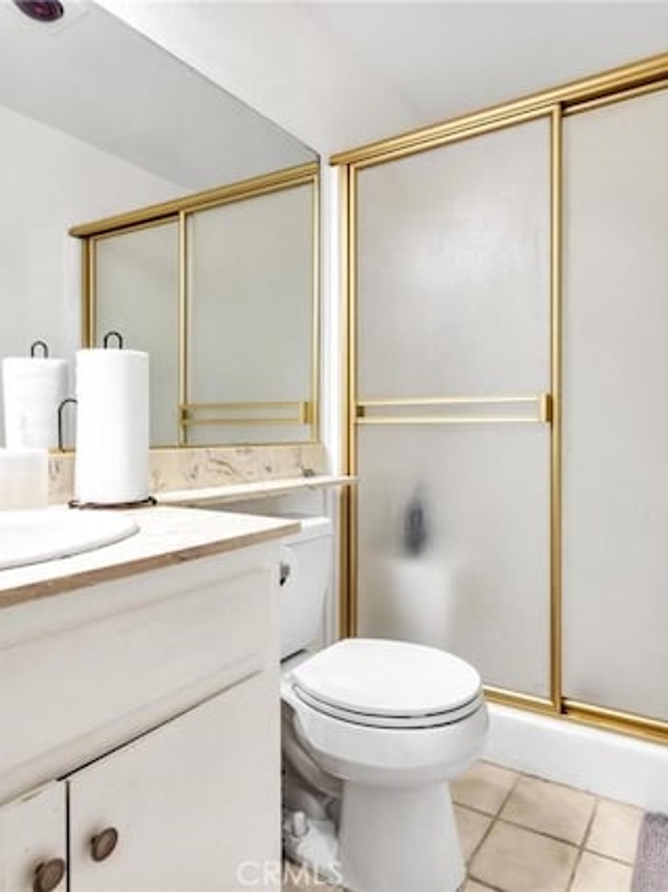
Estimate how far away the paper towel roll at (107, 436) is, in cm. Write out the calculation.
Edges: (112, 347), (112, 506)
Actual size: about 29.8 cm
Size in the image = 506 - 347 = 159 px
Focal length: about 570 px
Depth = focal length * actual size / size in the image = 570 * 29.8 / 159 = 106.8 cm
